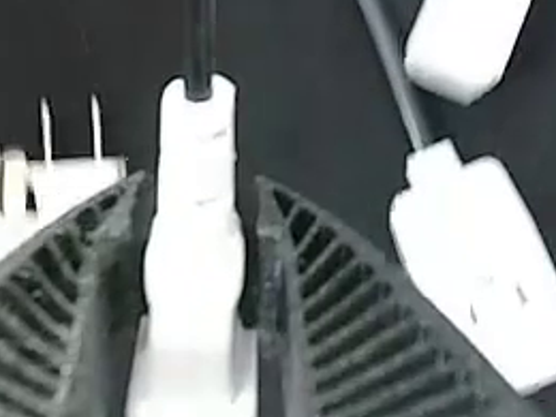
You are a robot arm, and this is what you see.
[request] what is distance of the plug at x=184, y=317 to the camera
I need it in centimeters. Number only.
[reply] 12.3
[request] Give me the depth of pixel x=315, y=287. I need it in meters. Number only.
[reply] 0.116
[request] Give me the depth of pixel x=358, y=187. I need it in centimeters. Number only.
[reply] 24.5
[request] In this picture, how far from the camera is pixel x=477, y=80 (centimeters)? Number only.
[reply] 22.6
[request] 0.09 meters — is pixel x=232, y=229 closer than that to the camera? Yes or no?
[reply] no
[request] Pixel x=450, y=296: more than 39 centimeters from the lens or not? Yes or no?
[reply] no
